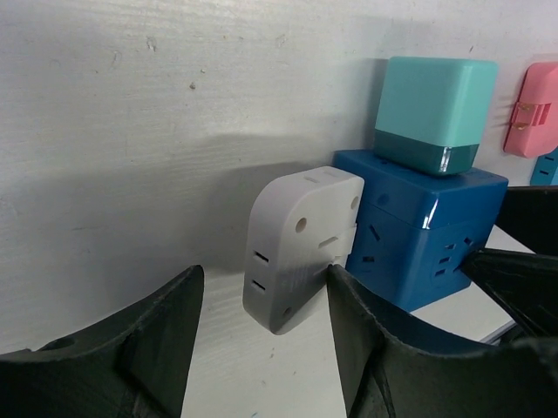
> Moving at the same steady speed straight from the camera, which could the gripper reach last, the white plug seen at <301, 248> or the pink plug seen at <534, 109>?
the pink plug
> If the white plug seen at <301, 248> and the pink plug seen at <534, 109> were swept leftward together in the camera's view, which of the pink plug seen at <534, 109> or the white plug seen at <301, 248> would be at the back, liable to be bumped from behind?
the pink plug
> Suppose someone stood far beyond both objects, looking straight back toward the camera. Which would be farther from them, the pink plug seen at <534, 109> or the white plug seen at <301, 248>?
the white plug
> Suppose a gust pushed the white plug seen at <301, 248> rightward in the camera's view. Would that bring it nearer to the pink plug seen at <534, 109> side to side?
yes
